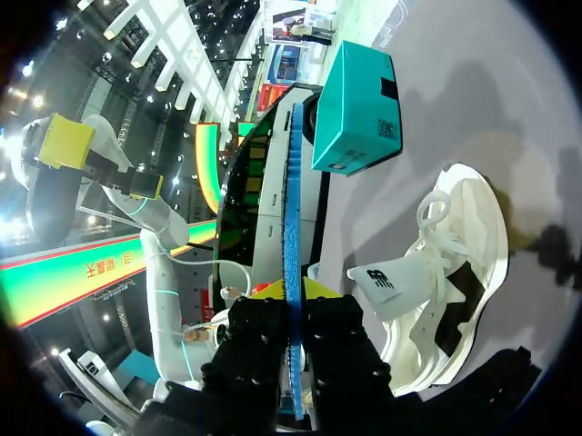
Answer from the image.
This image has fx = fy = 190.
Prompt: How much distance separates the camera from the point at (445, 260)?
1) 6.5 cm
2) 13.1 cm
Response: 2)

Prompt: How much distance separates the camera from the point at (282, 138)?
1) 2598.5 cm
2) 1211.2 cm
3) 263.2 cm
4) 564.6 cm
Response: 3)

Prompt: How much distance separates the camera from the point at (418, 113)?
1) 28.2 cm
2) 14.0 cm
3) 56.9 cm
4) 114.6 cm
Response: 1)

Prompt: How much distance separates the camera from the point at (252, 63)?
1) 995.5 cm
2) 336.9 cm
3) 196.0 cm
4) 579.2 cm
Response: 4)

